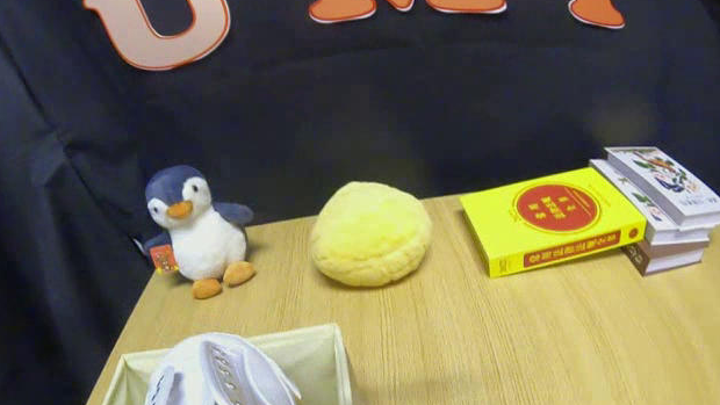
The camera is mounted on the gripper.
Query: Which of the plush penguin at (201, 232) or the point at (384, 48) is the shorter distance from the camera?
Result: plush penguin at (201, 232)
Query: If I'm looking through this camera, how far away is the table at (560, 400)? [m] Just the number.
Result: 0.319
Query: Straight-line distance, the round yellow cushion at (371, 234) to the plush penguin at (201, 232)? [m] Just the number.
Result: 0.254
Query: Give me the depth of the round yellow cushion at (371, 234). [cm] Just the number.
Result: 47.6
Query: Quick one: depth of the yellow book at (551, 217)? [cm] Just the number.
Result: 53.0
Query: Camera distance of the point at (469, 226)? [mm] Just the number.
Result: 613
